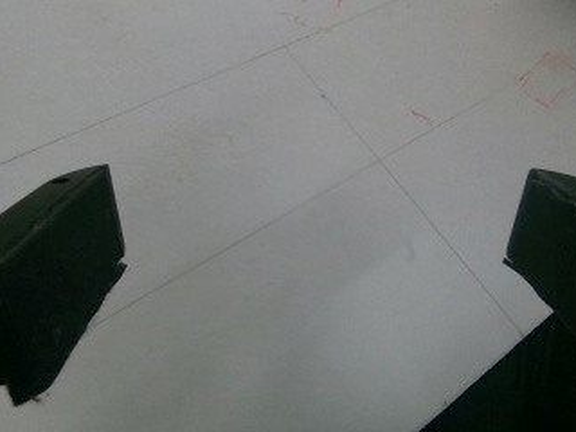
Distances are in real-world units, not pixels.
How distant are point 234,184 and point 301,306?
2.66 inches

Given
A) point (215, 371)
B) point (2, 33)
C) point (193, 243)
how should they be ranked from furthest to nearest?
point (2, 33)
point (193, 243)
point (215, 371)

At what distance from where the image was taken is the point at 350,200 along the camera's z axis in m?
0.20

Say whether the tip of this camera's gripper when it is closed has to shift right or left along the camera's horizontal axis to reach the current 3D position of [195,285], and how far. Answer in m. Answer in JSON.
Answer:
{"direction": "left", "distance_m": 0.046}

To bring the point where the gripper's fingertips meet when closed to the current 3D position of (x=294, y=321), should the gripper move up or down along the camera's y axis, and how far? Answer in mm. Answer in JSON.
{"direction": "down", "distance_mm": 50}

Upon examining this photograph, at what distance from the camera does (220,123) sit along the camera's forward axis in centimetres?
20.7

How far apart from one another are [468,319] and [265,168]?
0.12 meters

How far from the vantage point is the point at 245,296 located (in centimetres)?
17.1

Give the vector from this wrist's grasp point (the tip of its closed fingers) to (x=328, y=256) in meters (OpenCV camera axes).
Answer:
(0.013, 0.023, 0.075)

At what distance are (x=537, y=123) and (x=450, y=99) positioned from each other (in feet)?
0.17

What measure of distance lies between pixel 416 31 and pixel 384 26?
0.02 m

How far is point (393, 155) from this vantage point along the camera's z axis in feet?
0.69

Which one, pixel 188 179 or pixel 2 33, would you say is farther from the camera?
pixel 2 33

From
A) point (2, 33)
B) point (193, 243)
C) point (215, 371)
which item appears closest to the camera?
point (215, 371)

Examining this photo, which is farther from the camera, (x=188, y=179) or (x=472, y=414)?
(x=188, y=179)

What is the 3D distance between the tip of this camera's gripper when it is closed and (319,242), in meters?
0.08

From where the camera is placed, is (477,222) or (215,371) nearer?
(215,371)

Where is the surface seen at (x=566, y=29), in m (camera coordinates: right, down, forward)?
(0.191, -0.128, 0.265)

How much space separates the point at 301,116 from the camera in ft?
0.70

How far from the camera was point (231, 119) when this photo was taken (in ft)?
0.69

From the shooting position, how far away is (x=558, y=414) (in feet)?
0.53

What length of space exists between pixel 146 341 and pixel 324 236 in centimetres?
9.0

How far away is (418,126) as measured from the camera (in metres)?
0.22

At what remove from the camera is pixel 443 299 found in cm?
17.9

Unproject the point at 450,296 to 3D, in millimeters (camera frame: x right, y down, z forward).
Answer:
(76, 37, 180)

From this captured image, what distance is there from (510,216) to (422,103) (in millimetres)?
80

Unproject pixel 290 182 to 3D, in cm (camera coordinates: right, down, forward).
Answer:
(0.1, -1.7, 19.7)
